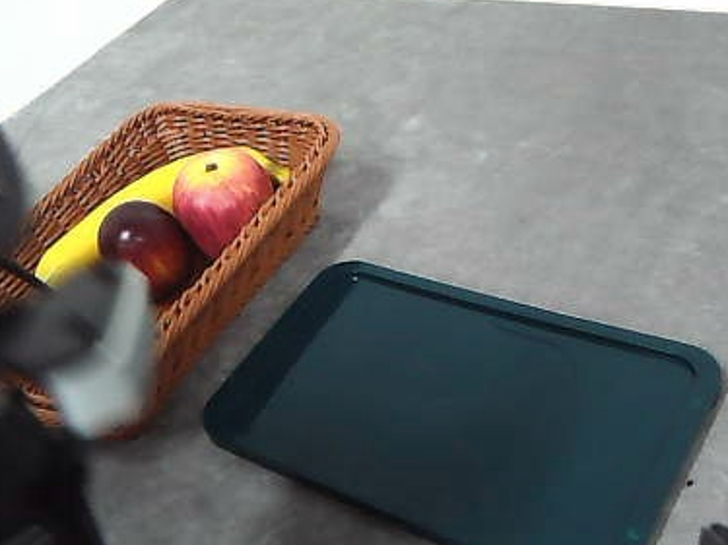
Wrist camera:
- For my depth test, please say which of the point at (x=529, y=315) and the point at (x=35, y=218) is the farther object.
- the point at (x=35, y=218)
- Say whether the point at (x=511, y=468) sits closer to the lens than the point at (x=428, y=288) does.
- yes
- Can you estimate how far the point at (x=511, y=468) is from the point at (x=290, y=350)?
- 6.8 in
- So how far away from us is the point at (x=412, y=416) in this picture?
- 19.5 in
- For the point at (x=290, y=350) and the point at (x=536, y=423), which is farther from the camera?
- the point at (x=290, y=350)
